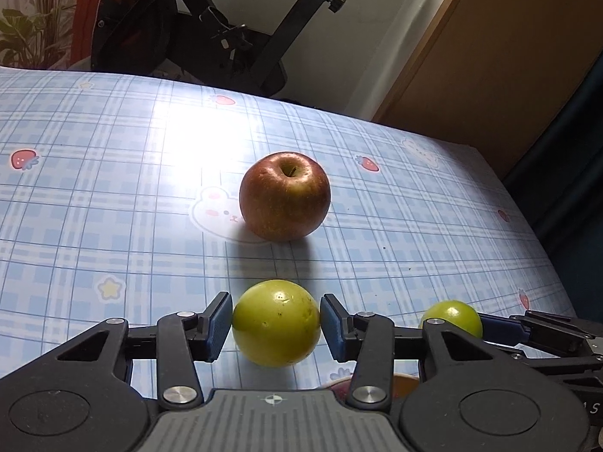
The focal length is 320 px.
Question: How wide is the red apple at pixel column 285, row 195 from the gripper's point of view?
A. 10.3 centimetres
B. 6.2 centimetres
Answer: B

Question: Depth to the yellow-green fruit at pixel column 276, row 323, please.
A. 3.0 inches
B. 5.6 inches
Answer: B

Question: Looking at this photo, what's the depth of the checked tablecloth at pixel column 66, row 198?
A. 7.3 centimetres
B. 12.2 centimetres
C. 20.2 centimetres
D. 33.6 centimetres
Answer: C

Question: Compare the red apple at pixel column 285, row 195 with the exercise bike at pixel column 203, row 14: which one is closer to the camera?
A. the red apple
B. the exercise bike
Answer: A

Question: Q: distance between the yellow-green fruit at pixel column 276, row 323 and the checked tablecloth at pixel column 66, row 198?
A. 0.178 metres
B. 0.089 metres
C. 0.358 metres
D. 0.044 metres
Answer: A

